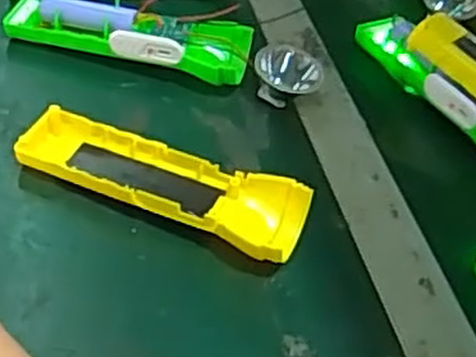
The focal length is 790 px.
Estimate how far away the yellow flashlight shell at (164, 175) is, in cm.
43.9
